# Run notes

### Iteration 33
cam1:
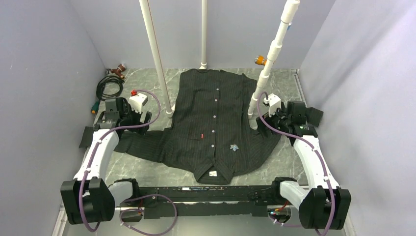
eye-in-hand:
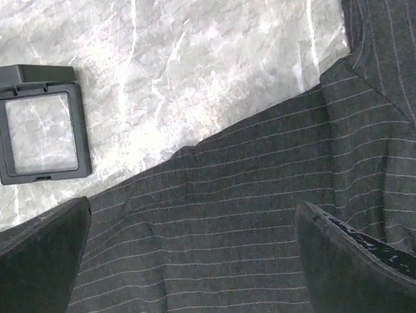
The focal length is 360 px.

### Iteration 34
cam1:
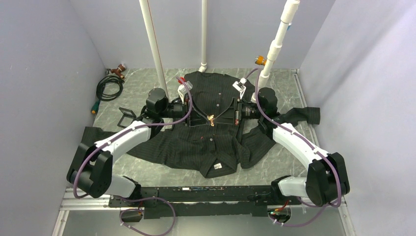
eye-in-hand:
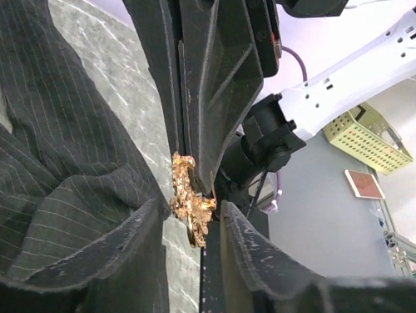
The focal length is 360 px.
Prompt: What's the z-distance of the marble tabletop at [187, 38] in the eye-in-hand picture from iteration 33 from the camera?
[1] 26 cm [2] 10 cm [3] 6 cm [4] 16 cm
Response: [1]

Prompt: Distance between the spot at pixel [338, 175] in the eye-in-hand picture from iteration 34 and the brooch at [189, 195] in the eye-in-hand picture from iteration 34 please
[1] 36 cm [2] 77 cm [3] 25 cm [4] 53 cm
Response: [2]

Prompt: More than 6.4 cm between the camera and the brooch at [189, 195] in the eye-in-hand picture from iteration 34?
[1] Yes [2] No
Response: [1]

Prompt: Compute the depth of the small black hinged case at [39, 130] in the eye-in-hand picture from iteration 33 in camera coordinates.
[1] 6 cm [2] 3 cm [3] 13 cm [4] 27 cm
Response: [4]

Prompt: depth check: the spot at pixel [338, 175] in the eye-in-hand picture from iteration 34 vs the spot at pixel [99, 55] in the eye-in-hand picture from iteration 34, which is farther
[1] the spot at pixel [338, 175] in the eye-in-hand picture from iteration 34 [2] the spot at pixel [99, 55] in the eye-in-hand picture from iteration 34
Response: [1]

